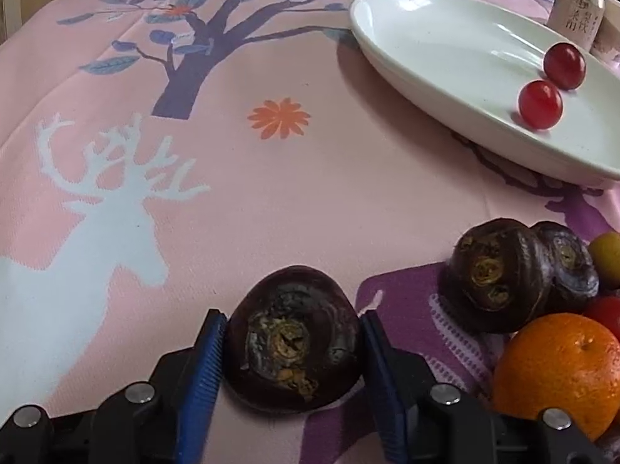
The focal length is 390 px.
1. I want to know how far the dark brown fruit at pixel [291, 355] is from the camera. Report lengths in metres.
0.101 metres
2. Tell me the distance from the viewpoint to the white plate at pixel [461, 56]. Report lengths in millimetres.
257 millimetres
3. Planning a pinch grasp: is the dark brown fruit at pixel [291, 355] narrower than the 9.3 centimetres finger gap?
yes
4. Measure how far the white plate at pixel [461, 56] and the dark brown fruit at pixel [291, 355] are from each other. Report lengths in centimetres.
26.4 centimetres
